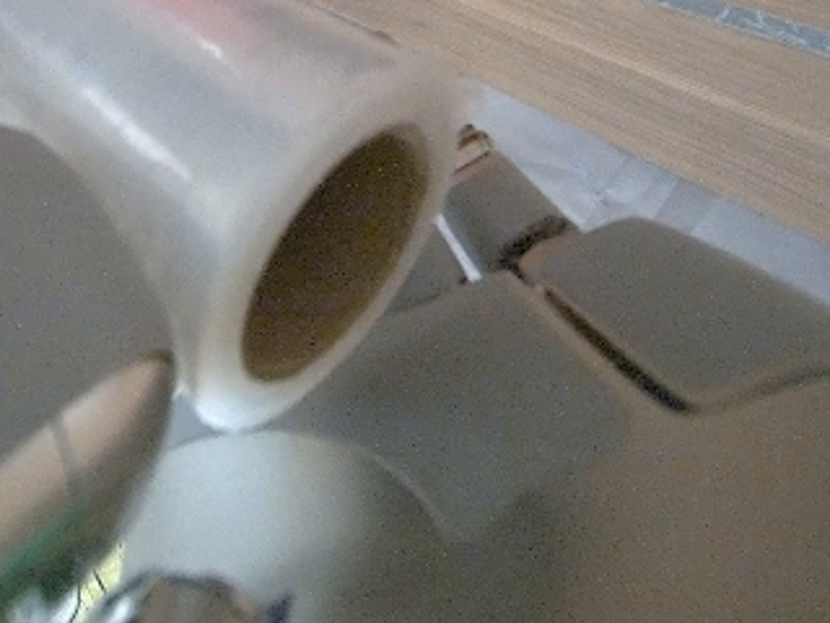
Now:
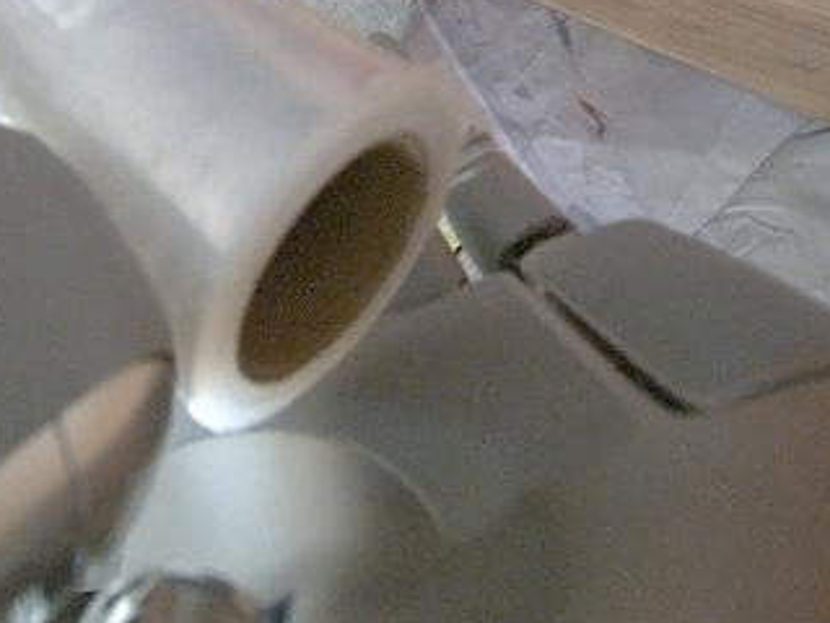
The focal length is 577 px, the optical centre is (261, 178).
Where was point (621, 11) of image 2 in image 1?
out of view
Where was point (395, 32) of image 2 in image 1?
hidden
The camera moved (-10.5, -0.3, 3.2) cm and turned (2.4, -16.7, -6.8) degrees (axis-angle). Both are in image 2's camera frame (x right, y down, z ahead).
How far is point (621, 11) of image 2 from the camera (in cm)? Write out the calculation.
In image 1: out of view, so can't triangulate
Estimated depth ≈ 59.2 cm
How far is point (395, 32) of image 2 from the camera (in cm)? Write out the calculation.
In image 1: hidden, so can't triangulate
Estimated depth ≈ 94.7 cm
